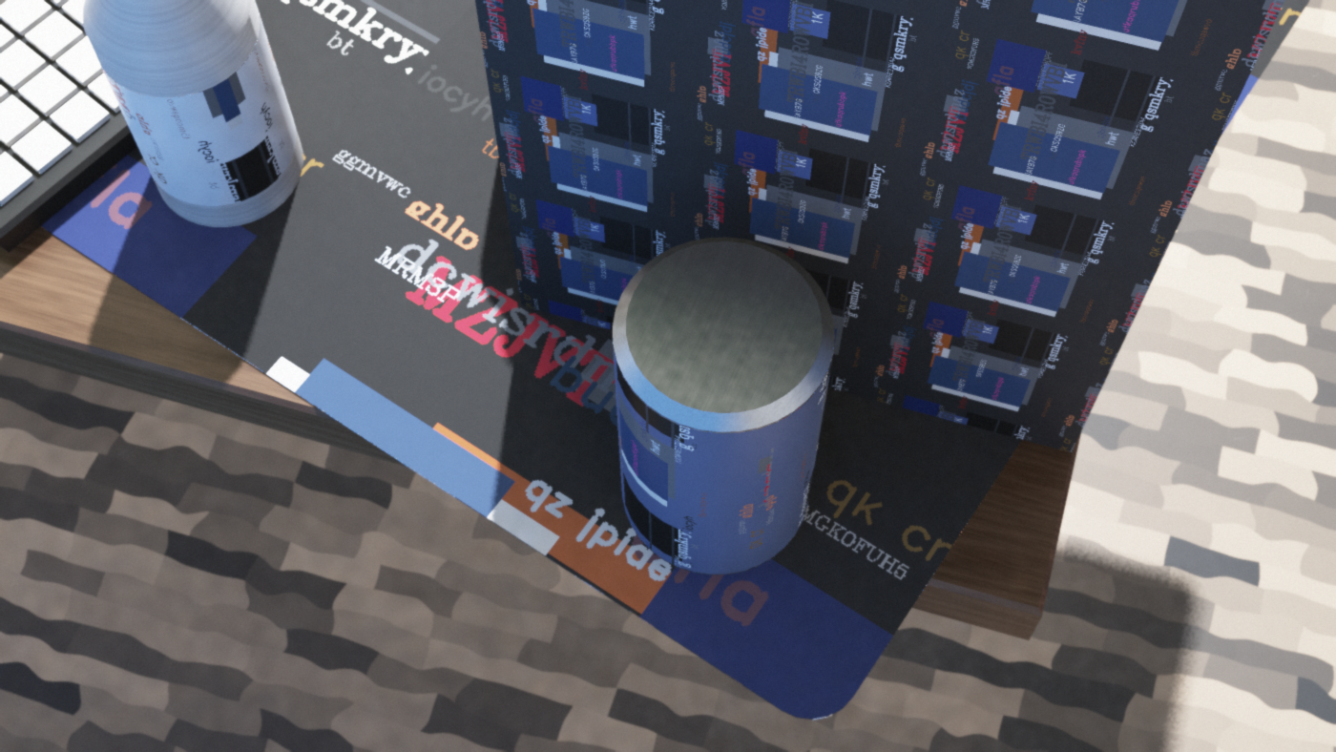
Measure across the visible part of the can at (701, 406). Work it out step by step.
Actual span ≈ 6.2 cm
Endpoints: (616, 406), (824, 406)
Span in the image = 824 − 616 = 208 px
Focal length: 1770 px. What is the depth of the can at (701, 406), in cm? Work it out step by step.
Depth = focal length × actual span ÷ span in the image = 1770 × 6.2 ÷ 208 = 52.8 cm
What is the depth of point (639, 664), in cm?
133.1
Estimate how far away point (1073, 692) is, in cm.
132.1
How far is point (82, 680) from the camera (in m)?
1.327
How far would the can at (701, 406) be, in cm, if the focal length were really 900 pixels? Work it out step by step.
Depth = focal length × actual span ÷ span in the image = 900 × 6.2 ÷ 208 = 26.8 cm
